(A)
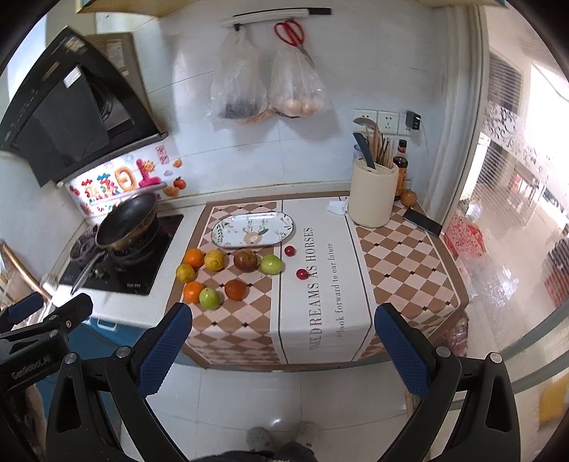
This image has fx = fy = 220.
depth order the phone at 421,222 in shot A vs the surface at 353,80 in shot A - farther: The phone at 421,222 in shot A
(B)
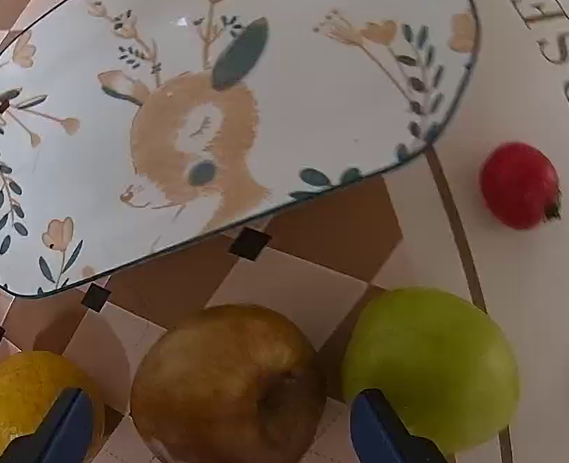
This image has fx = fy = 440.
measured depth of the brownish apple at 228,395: 121 millimetres
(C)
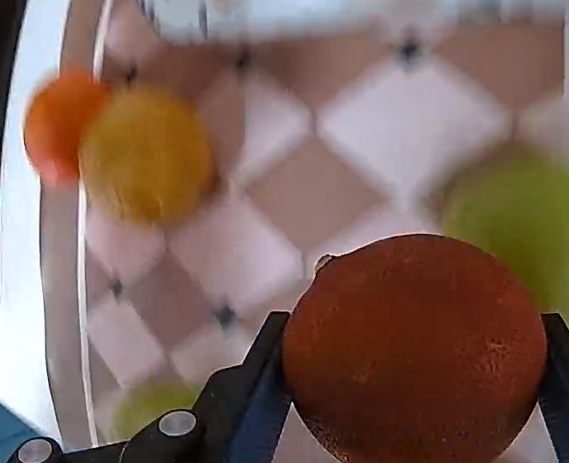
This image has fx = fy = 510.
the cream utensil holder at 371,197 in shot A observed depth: 628 millimetres
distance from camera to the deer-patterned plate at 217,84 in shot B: 189 millimetres
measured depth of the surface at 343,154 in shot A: 765 millimetres
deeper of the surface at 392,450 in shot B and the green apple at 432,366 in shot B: The green apple at 432,366 in shot B
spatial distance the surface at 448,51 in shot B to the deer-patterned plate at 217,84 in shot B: 101 millimetres
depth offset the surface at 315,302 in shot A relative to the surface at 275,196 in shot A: -346 millimetres
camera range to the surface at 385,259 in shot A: 607 millimetres
